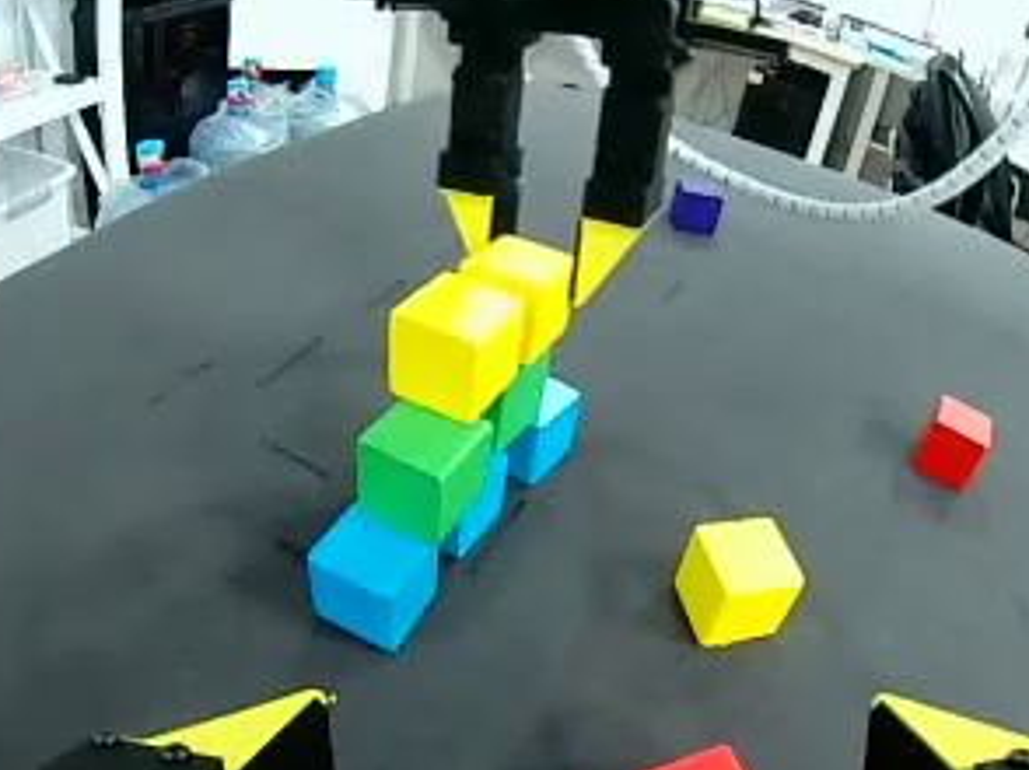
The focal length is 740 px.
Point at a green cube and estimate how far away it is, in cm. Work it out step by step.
Location: (418, 463)
Edge pixels: (405, 529), (433, 413)
Apparent size = √((433 − 405)² + (529 − 413)²) = 119 px
True size ≈ 3.6 cm
Depth = focal length × true size / apparent size = 740 × 3.6 / 119 = 22.4 cm
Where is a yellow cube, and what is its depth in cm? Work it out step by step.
Location: (740, 579)
Edge pixels: (677, 594), (796, 564)
Apparent size = √((796 − 677)² + (594 − 564)²) = 123 px
True size ≈ 4.2 cm
Depth = focal length × true size / apparent size = 740 × 4.2 / 123 = 25.3 cm
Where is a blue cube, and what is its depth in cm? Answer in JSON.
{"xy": [372, 579], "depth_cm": 20.5}
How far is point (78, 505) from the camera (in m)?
0.231
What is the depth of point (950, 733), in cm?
8.8
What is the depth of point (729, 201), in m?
0.583
